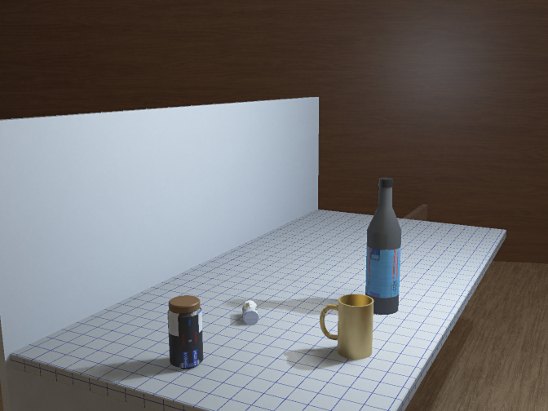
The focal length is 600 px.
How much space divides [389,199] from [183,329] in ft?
1.710

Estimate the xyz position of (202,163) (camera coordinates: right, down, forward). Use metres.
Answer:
(-0.196, -0.116, 1.671)

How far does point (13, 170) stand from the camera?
114.3 cm

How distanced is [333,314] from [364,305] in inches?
7.48

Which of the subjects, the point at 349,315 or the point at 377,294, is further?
the point at 377,294

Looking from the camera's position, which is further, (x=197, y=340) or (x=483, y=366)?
(x=483, y=366)

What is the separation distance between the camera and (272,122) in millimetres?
2000

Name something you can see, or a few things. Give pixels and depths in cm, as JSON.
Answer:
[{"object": "bottle", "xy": [383, 254], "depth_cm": 130.2}, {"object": "jar", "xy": [185, 332], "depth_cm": 108.0}, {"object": "battery", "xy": [249, 312], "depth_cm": 128.1}, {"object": "mug", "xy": [352, 325], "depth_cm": 111.2}]

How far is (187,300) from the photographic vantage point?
1098mm

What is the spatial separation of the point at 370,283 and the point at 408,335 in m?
0.155

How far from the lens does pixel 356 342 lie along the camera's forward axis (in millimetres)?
1118

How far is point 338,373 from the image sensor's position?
1073 millimetres

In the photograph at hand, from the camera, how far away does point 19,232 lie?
1.168 meters

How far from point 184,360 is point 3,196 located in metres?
0.447

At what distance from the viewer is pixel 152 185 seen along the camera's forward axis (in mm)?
1496

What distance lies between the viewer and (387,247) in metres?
1.299

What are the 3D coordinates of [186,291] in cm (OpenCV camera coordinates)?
(-21.5, 21.1, 149.4)

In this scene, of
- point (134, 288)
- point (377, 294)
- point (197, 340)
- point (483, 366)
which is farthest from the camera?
point (483, 366)
